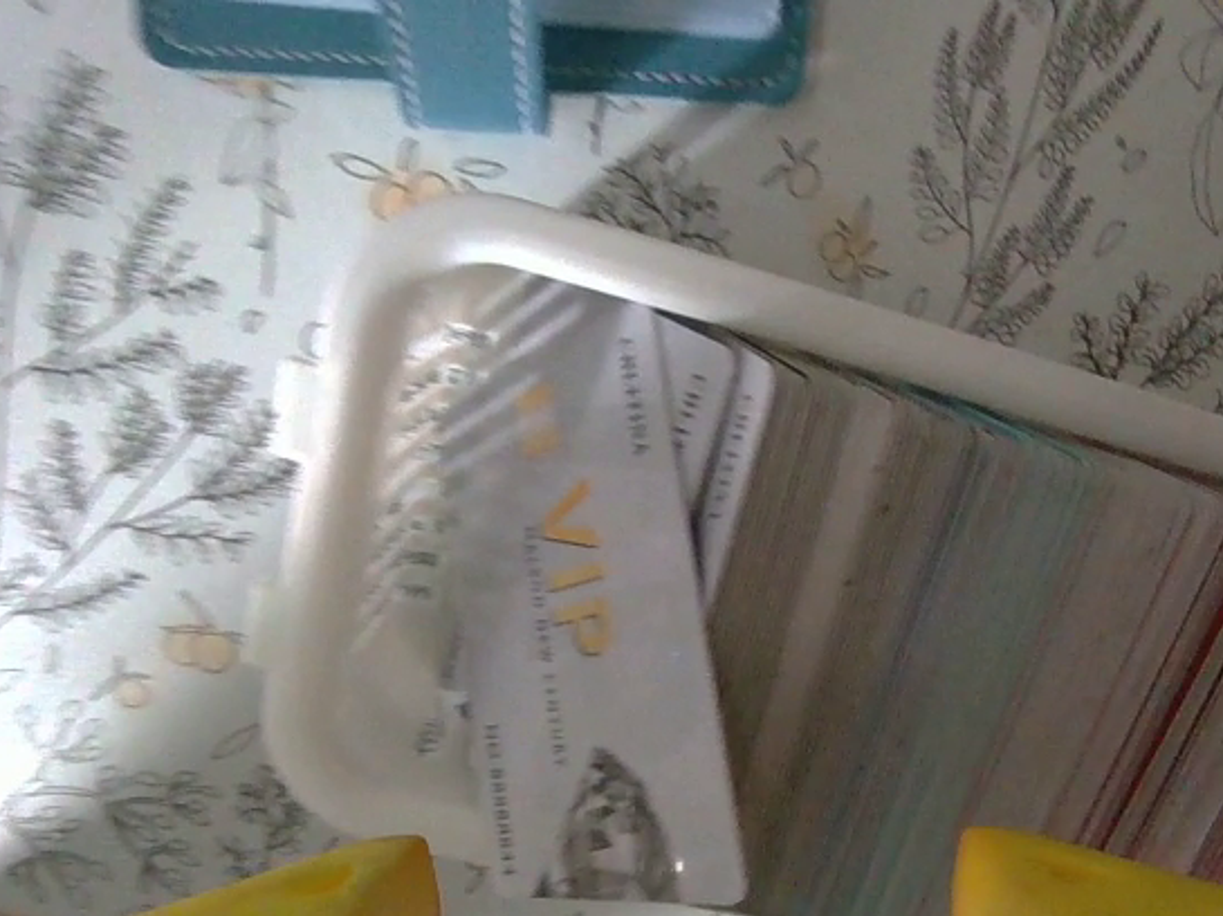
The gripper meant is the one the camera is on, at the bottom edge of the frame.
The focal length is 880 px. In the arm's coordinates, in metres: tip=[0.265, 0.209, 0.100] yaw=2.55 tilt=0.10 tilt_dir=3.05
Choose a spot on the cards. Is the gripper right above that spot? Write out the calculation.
Cards: pixel (975, 649)
Where the gripper would land: (675, 726)
Offset right in the image ≈ 0.042 m
Offset up in the image ≈ 0.007 m
Image right, in the arm's axes = (cos(yaw), sin(yaw)) = (cos(2.55), sin(2.55)) = (-0.830, 0.558)
Image up, in the arm's axes = (-sin(yaw), cos(yaw)) = (-0.558, -0.830)
Move = offset right · image right + offset up · image up = 0.042 · (-0.830, 0.558) + 0.007 · (-0.558, -0.830) = (-0.039, 0.018) m
Target = tip + move = (0.265, 0.209) + (-0.039, 0.018) = (0.226, 0.227) m
Length of the move = √((-0.039)² + 0.018²) = 0.043 m
Lined up (within 0.02 m)? 0.043 ≥ 0.02, so no
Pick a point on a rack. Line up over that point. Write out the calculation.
Rack: pixel (335, 607)
Where the gripper would land: (675, 726)
Offset right in the image ≈ -0.050 m
Offset up in the image ≈ 0.008 m
Image right, in the arm's axes = (cos(yaw), sin(yaw)) = (cos(2.55), sin(2.55)) = (-0.830, 0.558)
Image up, in the arm's axes = (-sin(yaw), cos(yaw)) = (-0.558, -0.830)
Move = offset right · image right + offset up · image up = -0.050 · (-0.830, 0.558) + 0.008 · (-0.558, -0.830) = (0.037, -0.035) m
Target = tip + move = (0.265, 0.209) + (0.037, -0.035) = (0.302, 0.174) m
Length of the move = √(0.037² + (-0.035)²) = 0.051 m
Lined up before the move (within 0.02 m)? 0.051 ≥ 0.02, so no
